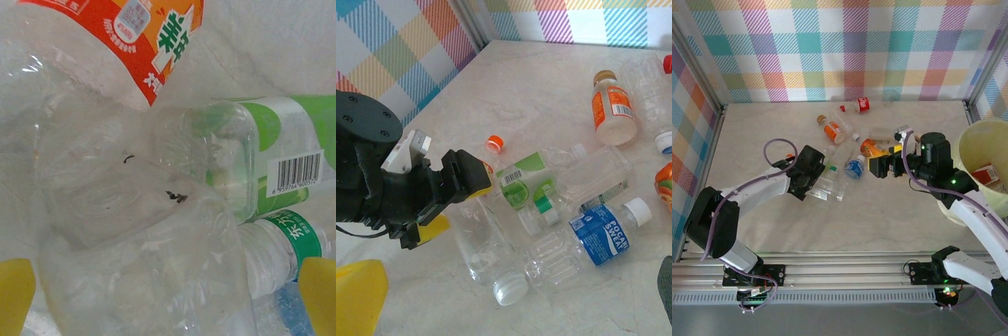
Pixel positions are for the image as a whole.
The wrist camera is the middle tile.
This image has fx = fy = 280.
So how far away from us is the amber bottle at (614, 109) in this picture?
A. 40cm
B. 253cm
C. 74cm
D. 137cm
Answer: A
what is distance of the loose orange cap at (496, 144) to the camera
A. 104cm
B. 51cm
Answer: B
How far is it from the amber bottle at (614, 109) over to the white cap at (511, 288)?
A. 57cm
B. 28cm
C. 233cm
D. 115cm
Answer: B
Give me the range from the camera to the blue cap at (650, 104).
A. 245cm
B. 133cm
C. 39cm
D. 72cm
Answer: C
